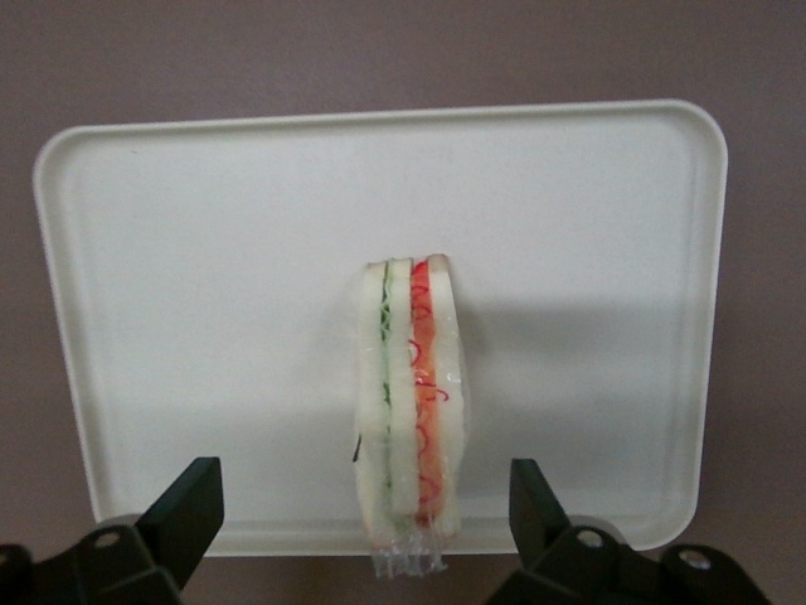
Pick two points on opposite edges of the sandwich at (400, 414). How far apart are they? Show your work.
Actual size ≈ 5.0 cm
Edges: (356, 414), (465, 416)
Size in the image = sqrt((465 - 356)^2 + (416 - 414)^2) = 109 px
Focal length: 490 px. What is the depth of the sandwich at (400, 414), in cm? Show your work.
Distance = focal length * actual size / size in the image = 490 * 5.0 / 109 = 22.5 cm
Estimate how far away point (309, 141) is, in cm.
27.3
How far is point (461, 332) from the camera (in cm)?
29.2
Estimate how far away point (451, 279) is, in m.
0.28
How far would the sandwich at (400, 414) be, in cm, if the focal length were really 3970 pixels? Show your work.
Distance = focal length * actual size / size in the image = 3970 * 5.0 / 109 = 182.1 cm
